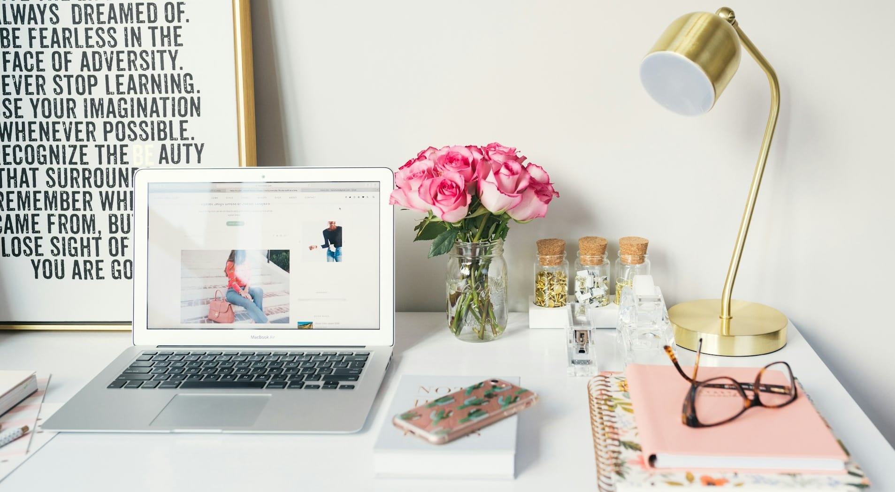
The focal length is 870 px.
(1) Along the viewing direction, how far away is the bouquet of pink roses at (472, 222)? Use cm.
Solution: Close to 106 cm.
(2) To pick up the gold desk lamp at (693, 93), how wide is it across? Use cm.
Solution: Somewhere near 14 cm.
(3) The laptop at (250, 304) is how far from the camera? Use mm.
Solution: Estimated at 1056 mm.
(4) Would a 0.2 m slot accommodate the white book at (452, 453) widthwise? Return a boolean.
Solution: True
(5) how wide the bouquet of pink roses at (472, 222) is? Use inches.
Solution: 7 in, roughly.
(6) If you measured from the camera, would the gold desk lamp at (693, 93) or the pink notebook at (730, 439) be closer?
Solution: Should be the pink notebook.
